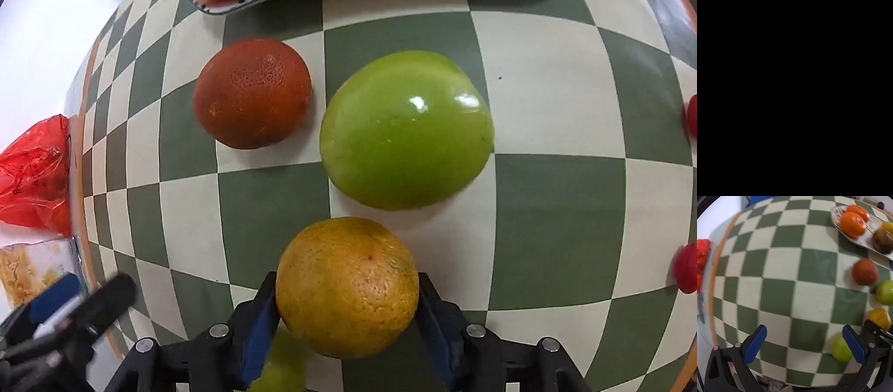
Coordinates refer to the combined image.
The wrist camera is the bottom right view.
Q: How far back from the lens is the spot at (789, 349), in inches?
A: Around 7.5 in
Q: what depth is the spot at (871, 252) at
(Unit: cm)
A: Around 15.3 cm
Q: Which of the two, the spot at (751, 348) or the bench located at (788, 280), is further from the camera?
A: The bench located at (788, 280)
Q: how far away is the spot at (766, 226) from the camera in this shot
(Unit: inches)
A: Around 8.4 in
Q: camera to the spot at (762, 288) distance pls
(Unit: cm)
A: Around 20.6 cm
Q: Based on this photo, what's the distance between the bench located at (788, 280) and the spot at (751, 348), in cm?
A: Around 15.1 cm
